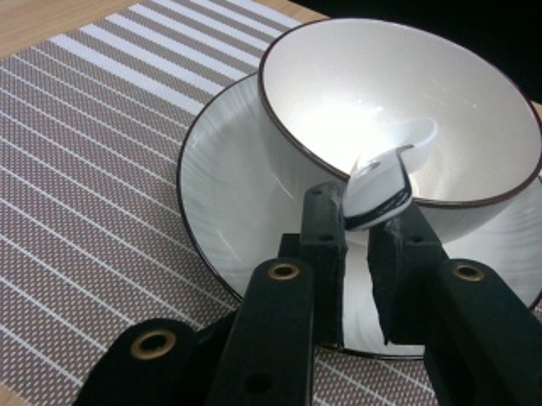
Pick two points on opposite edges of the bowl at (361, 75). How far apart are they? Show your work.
True size ≈ 11.2 cm
Edges: (280, 38), (524, 187)
Size in the image = √((524 − 280)² + (187 − 38)²) = 286 px
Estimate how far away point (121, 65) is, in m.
0.244
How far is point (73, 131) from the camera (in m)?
0.202
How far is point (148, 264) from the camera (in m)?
0.162
